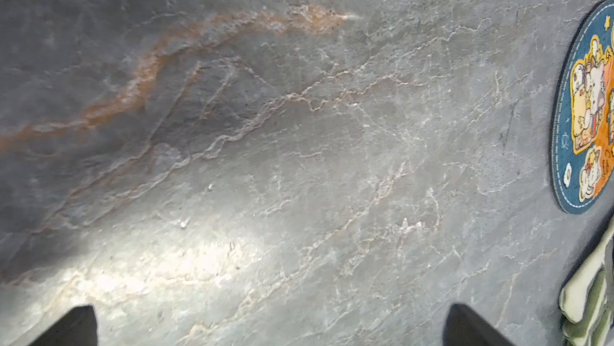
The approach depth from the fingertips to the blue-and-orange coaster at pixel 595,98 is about 22.0 centimetres.
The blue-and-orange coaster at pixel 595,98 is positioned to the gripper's right.
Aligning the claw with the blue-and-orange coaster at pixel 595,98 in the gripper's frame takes 29.3 centimetres to the right and 2.8 centimetres down.
